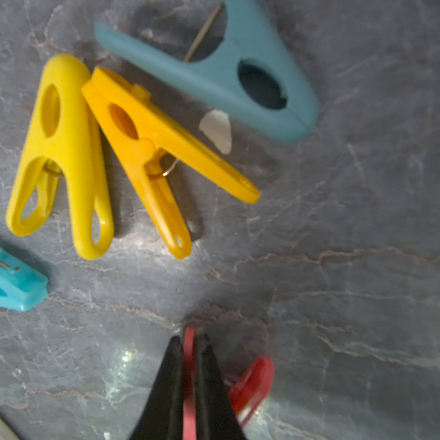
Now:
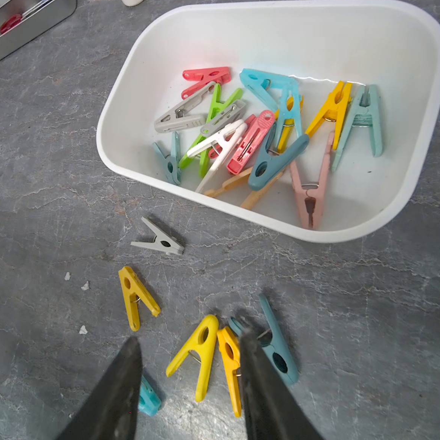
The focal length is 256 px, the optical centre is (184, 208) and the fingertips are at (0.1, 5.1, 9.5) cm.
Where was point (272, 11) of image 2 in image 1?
out of view
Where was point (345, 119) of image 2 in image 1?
out of view
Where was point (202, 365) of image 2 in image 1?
[71, 184]
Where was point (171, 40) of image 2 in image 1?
out of view
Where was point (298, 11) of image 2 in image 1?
out of view
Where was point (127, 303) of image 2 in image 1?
out of view
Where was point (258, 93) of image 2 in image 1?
out of view
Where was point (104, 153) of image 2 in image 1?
out of view
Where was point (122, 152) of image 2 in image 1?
out of view
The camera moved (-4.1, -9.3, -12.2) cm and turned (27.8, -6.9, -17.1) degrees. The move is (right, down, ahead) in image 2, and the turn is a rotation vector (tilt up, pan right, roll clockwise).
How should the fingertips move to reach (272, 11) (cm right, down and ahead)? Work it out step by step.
In image 1: out of view, so can't triangulate
Depth ≈ 20.7 cm
Right of the camera ≈ 7.1 cm
Down from the camera ≈ -14.8 cm
Offset = (right, down, depth) − fingertips = (7.1, -14.8, 20.7) − (0.1, 5.1, 9.5) = (7.0, -19.9, 11.2) cm
Would closing now pinch that exact spot? no
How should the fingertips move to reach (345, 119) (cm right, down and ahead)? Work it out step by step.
In image 1: out of view, so can't triangulate
Depth ≈ 21.3 cm
Right of the camera ≈ 13.4 cm
Down from the camera ≈ -6.9 cm
Offset = (right, down, depth) − fingertips = (13.4, -6.9, 21.3) − (0.1, 5.1, 9.5) = (13.3, -12.0, 11.8) cm
Would closing now pinch that exact spot? no
